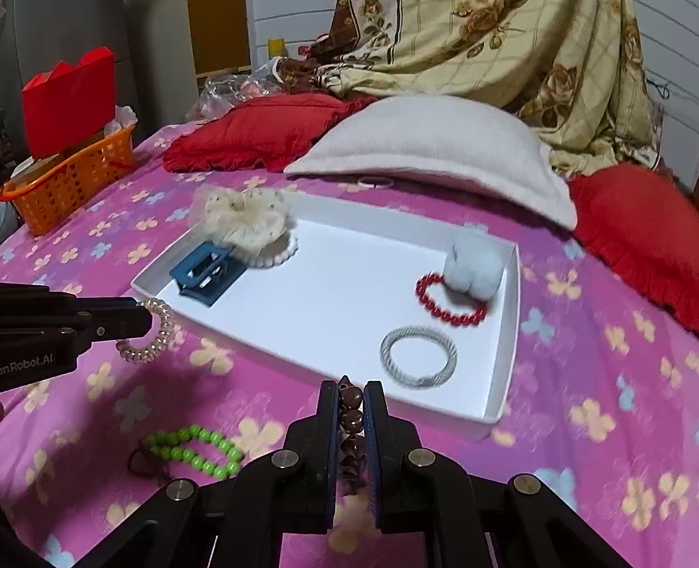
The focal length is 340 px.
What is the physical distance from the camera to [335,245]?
36.8 centimetres

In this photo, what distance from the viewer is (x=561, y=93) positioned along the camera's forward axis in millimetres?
677

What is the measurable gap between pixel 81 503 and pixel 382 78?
100.4 cm

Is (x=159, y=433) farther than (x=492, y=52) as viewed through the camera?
No

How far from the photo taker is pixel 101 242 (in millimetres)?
409

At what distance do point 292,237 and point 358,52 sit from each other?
86.0 centimetres

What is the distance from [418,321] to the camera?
11.17 inches

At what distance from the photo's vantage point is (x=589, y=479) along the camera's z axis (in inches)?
6.53

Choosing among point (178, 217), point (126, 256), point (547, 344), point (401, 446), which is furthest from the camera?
point (178, 217)

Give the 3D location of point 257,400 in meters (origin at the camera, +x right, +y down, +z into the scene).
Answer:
(-0.067, 0.084, 0.229)

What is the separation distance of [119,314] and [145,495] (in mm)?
127

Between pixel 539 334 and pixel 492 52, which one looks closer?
pixel 539 334

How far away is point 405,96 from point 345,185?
9.01 inches

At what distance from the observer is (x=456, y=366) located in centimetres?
24.8

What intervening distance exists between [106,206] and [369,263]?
0.507 metres

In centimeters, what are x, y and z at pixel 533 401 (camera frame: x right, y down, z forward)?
(14.1, 8.7, 22.0)

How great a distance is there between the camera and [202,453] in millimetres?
194

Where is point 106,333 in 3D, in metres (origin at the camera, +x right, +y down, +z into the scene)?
(-0.129, 0.024, 0.146)

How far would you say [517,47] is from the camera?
61.6 cm

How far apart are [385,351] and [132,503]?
22.0 cm

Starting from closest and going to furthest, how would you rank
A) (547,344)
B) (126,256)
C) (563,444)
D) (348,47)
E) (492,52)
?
(563,444) < (547,344) < (126,256) < (492,52) < (348,47)

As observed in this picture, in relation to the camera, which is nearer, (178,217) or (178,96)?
(178,217)

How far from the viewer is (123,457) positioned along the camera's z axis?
0.605 ft
